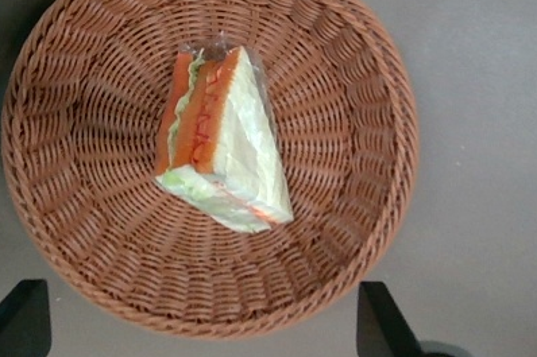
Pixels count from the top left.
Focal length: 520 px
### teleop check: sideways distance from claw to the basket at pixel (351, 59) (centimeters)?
8.8 to the right

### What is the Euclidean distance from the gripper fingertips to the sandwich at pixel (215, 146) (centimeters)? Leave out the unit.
13.3

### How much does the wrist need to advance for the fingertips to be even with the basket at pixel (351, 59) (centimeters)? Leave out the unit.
22.2

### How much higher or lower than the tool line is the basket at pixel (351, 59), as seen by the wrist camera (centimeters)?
6.0 up

